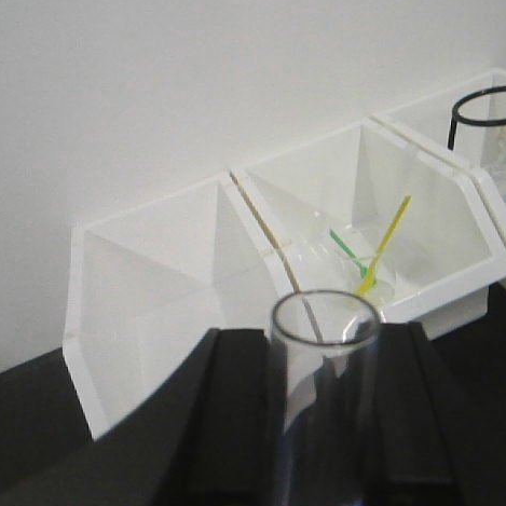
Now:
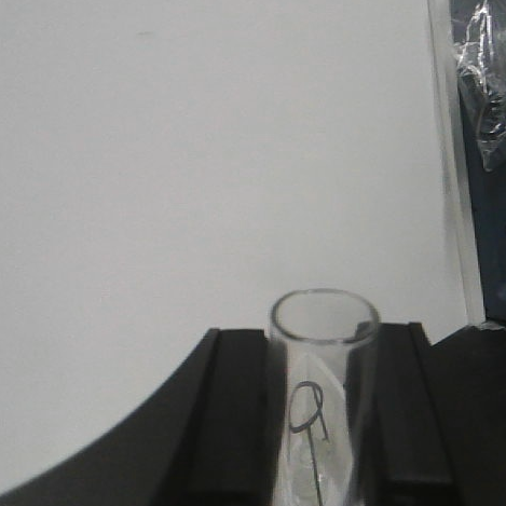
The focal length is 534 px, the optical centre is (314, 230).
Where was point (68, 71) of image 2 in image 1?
out of view
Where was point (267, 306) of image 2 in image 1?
[459, 15]
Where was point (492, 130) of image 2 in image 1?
out of view
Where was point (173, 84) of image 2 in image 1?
out of view
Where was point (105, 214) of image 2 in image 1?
out of view
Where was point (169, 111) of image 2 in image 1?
out of view
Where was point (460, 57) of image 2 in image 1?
out of view
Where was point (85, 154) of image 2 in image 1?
out of view
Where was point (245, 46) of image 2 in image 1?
out of view
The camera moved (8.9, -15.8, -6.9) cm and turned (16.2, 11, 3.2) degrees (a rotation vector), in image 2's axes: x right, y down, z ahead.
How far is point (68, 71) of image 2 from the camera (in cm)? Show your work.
Match in image 1: out of view, so can't triangulate
Estimated depth ≈ 51.9 cm
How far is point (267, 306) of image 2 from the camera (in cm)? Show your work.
Match in image 1: (459, 15)
Lens distortion: small
Corrected for the turn = (459, 15) rotated by (-16.2, -11, -3.2) degrees = (340, 176)
Shift in y = 176 − 306 = -130 px
Pixels from centre = 176 − 230 = -54 px
Depth = (focal length × move down − pixels from centre × move ahead) / shift = (534 × (-15.8) − (-54) × (-6.9)) / (-130) = (-8437.2 − 372.6) / (-130) = -8809.8 / (-130) = 67.8 cm
